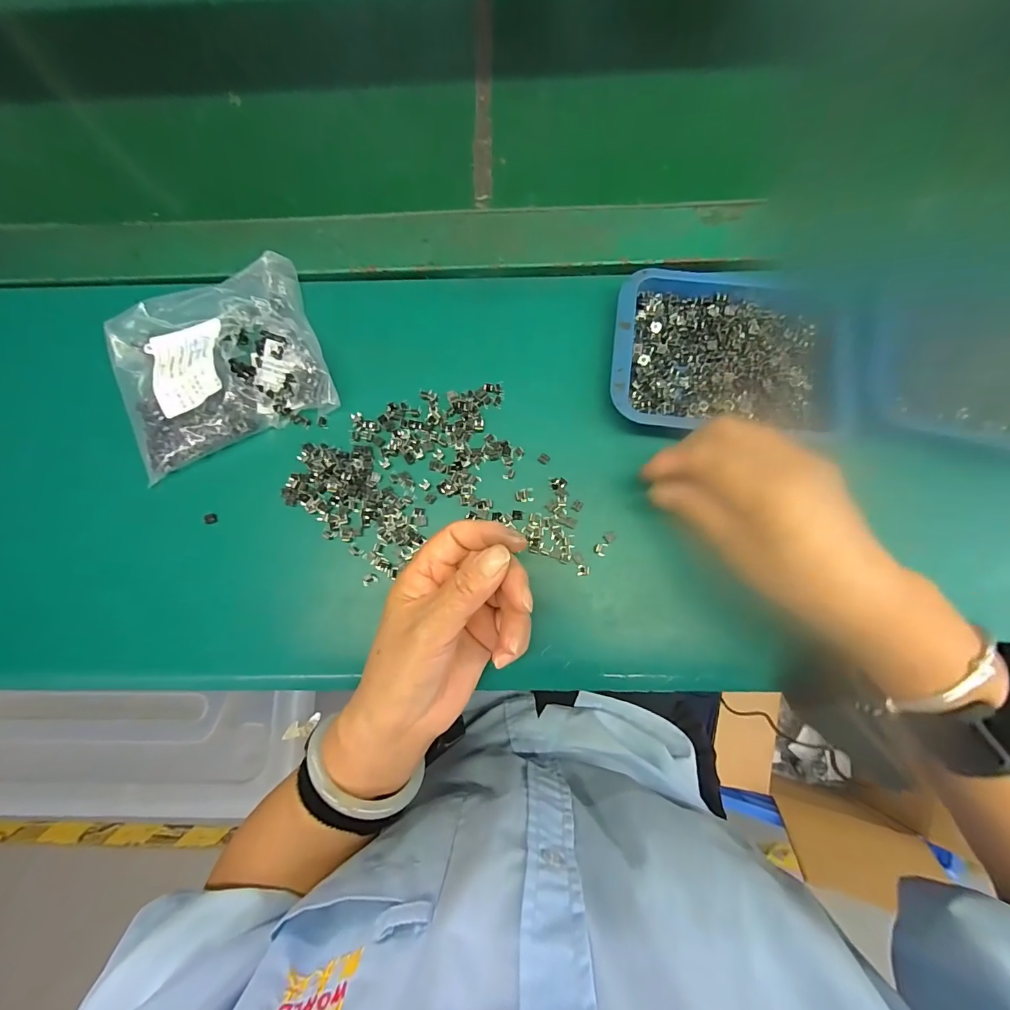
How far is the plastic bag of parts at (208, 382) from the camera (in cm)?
30.7
